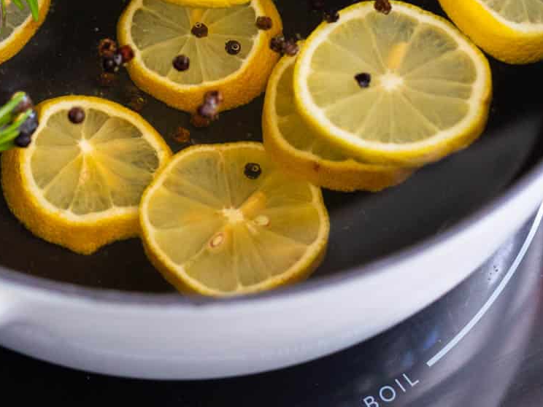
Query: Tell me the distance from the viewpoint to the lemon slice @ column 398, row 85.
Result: Maybe 52.9 centimetres.
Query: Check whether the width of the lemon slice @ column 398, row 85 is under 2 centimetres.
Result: no
